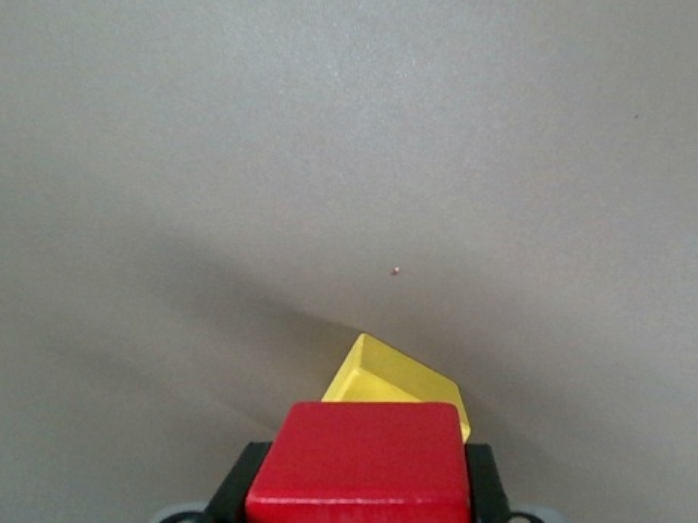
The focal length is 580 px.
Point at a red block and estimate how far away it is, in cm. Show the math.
Position in the image: (357, 502)
Edges: (247, 505), (468, 505)
Span in the image = 468 − 247 = 221 px
Physical span ≈ 4.8 cm
Distance from the camera = focal length × physical span ÷ span in the image = 580 × 4.8 ÷ 221 = 12.6 cm
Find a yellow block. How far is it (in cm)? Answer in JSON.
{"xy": [377, 372], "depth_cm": 21.6}
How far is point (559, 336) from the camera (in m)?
0.254
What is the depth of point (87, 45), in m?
0.232
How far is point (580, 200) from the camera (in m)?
0.246
